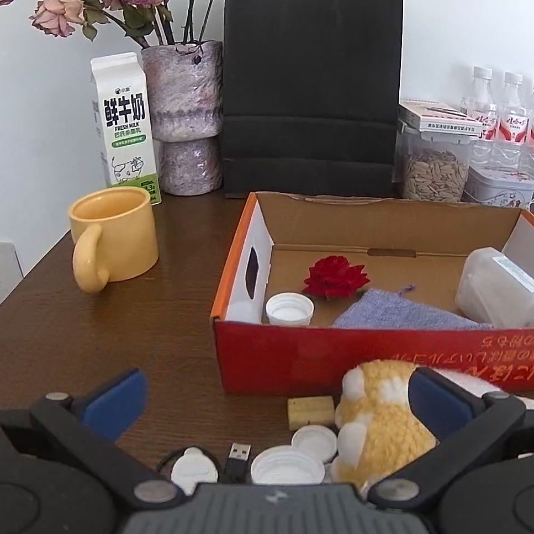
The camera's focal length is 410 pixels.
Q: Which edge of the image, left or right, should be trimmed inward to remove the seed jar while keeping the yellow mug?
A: right
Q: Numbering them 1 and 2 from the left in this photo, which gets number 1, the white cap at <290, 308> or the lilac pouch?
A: the white cap
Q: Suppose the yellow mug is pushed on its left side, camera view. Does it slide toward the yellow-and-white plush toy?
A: yes
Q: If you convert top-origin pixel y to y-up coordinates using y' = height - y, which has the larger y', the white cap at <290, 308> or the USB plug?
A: the white cap
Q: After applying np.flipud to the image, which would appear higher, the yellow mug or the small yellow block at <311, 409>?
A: the small yellow block
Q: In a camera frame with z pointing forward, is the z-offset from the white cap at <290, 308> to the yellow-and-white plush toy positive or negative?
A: negative
